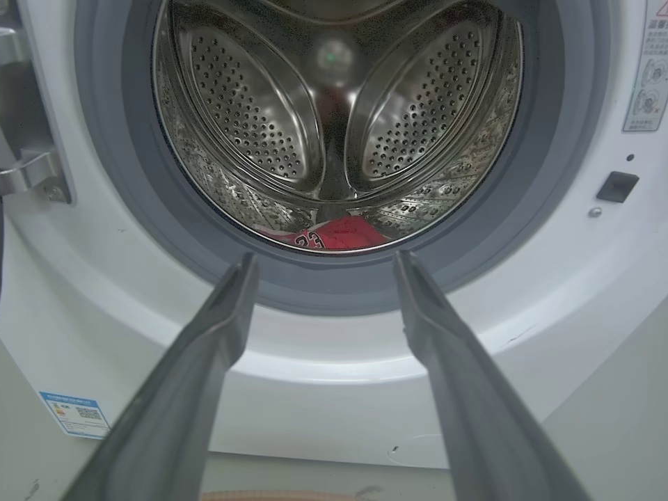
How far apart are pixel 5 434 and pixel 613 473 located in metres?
0.953

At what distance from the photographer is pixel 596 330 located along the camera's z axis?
0.308 m

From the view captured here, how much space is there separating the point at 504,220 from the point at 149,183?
0.272 meters

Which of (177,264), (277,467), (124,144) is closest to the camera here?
(124,144)

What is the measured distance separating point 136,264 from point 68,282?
56mm

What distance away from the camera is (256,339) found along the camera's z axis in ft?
1.143

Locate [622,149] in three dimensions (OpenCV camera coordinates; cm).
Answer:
(19.9, -7.0, 22.6)

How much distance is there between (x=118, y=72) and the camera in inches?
8.03

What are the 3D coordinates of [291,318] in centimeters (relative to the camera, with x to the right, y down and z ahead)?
(-4.1, 6.5, 33.2)

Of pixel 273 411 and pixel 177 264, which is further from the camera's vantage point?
pixel 273 411

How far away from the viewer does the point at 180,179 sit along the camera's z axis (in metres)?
0.318

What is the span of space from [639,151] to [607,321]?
15.7cm

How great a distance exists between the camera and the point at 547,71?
0.218 meters

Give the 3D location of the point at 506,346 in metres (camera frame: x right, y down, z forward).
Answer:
(0.164, 0.090, 0.322)

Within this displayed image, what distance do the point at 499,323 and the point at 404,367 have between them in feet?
0.341

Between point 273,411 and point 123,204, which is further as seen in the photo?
point 273,411

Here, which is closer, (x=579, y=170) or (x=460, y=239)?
(x=579, y=170)

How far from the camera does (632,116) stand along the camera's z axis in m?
0.212

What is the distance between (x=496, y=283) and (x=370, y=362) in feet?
0.491

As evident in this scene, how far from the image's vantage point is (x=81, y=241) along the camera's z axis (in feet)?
0.917

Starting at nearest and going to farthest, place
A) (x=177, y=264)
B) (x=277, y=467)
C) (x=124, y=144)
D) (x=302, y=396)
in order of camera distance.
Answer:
(x=124, y=144) → (x=177, y=264) → (x=302, y=396) → (x=277, y=467)

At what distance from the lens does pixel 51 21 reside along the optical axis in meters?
0.187

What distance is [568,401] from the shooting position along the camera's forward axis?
651 mm
